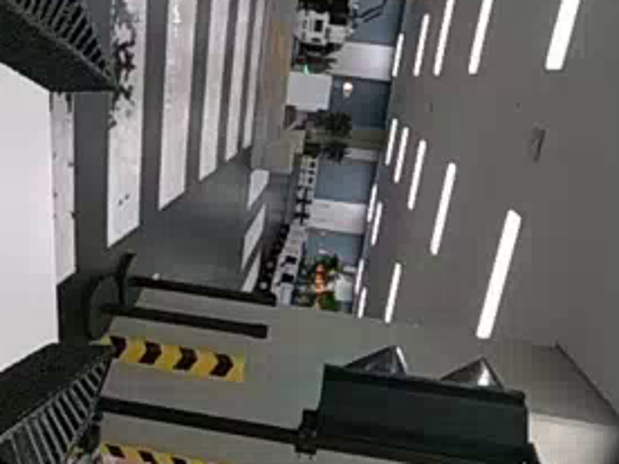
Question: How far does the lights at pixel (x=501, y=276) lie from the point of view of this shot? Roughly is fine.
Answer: 168 in

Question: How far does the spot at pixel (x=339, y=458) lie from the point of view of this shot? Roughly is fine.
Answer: 103 in

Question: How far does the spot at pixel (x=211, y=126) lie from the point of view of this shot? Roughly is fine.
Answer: 166 in

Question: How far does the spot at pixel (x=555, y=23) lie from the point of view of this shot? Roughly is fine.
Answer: 155 in

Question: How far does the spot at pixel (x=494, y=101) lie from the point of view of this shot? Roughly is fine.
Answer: 202 in

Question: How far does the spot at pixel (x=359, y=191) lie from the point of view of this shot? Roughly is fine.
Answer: 583 in

